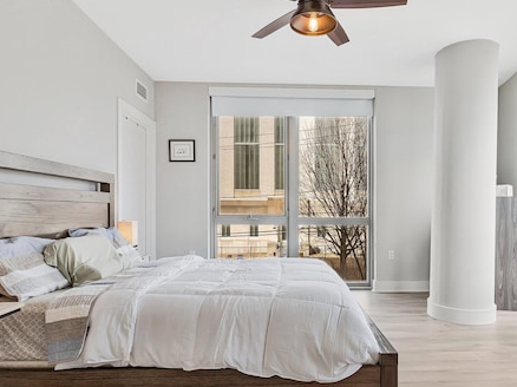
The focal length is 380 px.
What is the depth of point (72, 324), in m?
1.805
